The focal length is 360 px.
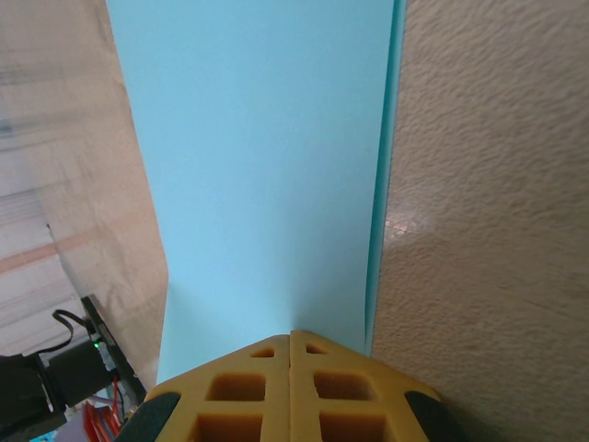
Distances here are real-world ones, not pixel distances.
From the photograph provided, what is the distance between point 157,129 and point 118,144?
4.8cm

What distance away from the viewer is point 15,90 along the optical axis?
33.9 cm

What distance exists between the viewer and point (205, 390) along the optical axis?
0.213 ft

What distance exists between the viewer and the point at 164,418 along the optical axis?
0.056m

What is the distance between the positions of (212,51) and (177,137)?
3.5 cm

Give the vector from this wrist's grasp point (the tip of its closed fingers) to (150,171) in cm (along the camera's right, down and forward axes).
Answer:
(-5.3, -5.1, 3.9)

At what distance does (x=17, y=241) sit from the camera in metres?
0.616

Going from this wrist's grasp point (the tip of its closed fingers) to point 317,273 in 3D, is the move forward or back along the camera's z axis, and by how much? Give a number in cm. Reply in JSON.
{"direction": "back", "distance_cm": 1.7}

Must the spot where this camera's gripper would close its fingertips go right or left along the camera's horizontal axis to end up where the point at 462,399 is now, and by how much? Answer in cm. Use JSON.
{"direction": "right", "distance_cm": 2.7}

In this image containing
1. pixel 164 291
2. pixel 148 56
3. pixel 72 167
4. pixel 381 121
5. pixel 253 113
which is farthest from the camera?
pixel 72 167

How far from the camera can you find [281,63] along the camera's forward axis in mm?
63

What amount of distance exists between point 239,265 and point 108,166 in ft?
0.369

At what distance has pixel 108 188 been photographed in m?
0.193

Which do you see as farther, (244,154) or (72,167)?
(72,167)

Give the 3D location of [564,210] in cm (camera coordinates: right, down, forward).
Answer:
(2.9, -0.1, 3.9)

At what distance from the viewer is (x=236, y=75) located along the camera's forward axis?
73 millimetres

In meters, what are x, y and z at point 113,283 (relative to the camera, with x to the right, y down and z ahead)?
(-0.145, 0.052, 0.292)

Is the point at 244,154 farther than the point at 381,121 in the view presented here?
Yes

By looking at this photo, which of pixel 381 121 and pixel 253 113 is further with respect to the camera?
pixel 253 113

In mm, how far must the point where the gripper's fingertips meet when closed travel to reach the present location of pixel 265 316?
13

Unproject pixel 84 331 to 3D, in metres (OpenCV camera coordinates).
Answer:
(-0.295, 0.160, 0.510)

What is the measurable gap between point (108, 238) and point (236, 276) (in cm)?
17.3

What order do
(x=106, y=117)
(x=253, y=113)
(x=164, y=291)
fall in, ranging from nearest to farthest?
(x=253, y=113) < (x=106, y=117) < (x=164, y=291)

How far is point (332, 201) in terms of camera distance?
2.57 inches

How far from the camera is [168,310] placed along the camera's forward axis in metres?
0.184

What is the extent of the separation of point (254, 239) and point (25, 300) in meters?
0.766

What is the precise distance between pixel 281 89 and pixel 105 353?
1.559 feet
